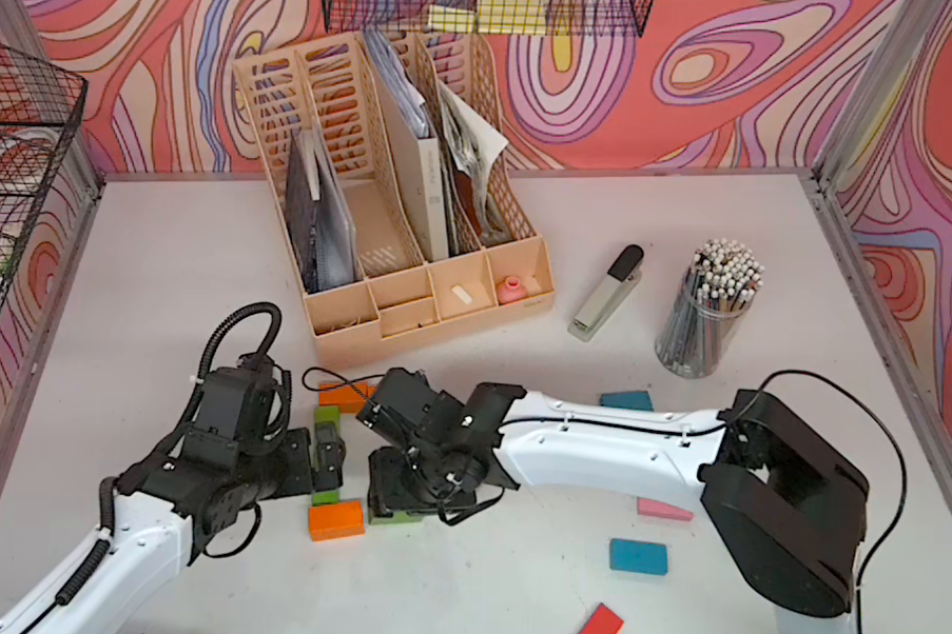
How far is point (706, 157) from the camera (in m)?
1.26
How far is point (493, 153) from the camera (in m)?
0.99
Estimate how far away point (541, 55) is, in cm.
112.0
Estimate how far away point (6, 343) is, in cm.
103.0
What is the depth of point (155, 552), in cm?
54.4
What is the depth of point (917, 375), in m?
1.06
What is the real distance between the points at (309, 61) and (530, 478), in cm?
62.9
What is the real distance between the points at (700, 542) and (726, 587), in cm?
5.1
